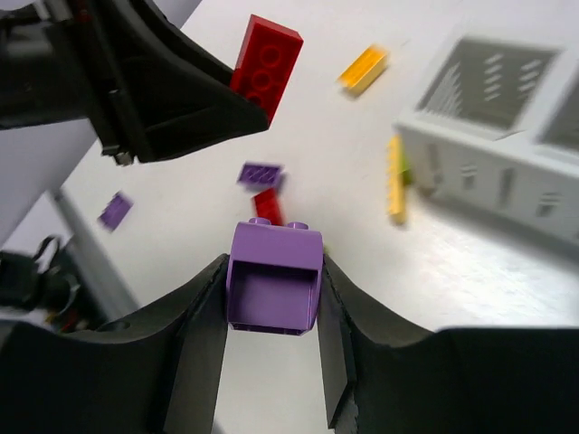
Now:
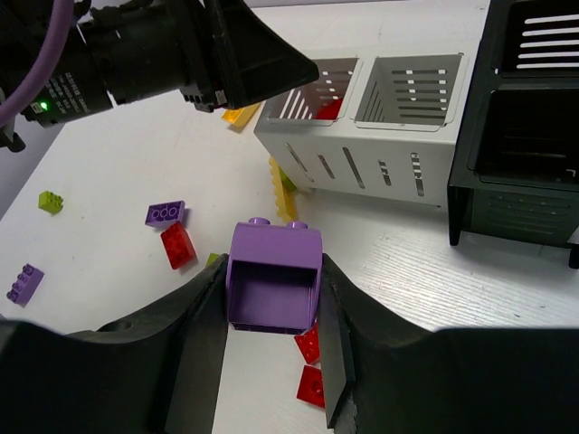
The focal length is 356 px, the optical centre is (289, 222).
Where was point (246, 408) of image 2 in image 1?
[314, 401]
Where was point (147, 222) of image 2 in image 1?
[240, 181]
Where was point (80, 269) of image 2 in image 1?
[166, 210]
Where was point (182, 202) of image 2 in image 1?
[281, 167]
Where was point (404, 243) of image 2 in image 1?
[535, 282]
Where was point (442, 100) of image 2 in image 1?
out of view
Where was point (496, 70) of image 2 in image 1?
out of view
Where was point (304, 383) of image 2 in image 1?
hidden
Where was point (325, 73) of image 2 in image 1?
[497, 60]
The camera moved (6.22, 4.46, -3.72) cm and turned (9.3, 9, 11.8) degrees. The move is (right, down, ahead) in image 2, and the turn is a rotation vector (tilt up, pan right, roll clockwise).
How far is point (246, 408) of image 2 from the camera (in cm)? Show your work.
In image 1: (314, 401)
Lens distortion: small
Without the rotation = (314, 401) rotated by (-9.3, -9, -11.8) degrees = (304, 474)
Shift in y = 474 − 408 = 66 px
Pixels from centre = 474 − 222 = 252 px
Depth = (focal length × move down − pixels from centre × move ahead) ÷ shift = (356 × 4.46 − 252 × (-3.72)) ÷ 66 = (1587.76 − (-937.44)) ÷ 66 = 2525.2 ÷ 66 = 38.3 cm
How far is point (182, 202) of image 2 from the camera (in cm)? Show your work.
In image 1: (281, 167)
Lens distortion: small
Without the rotation = (281, 167) rotated by (-9.3, -9, -11.8) degrees = (220, 233)
Shift in x = 220 − 182 = 38 px
Pixels from centre = 220 − 289 = -69 px
Depth = (focal length × move right − pixels from centre × move ahead) ÷ shift = (356 × 6.22 − (-69) × (-3.72)) ÷ 38 = (2214.32 − 256.68) ÷ 38 = 1957.64 ÷ 38 = 51.5 cm
